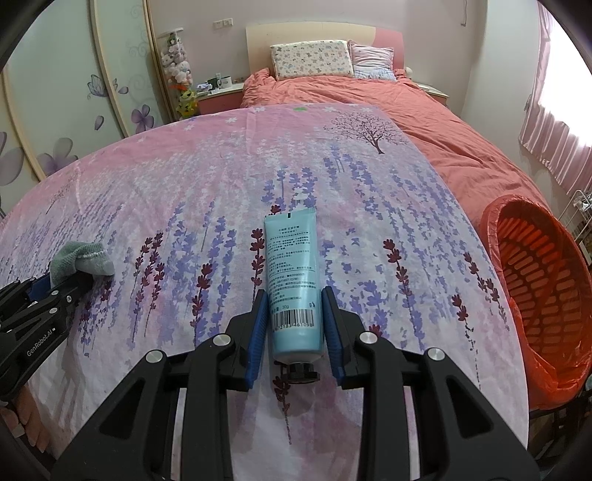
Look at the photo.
Input: Range to pixel (479,197), in centimeters?
Output: Close to 56.6 cm.
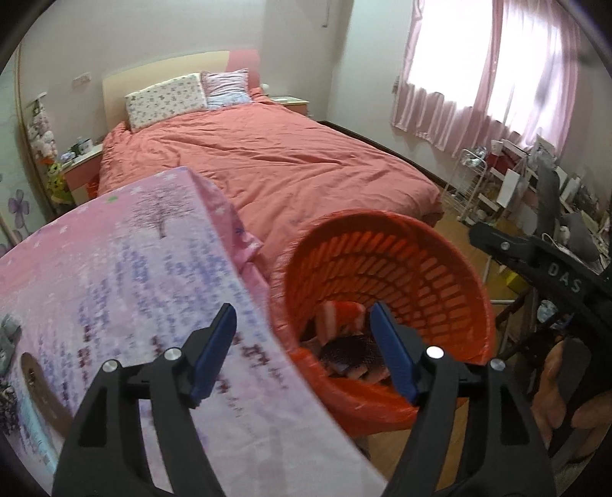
Input: Range to pixel (411,151), in centimeters?
Output: Close to 217.2 cm.
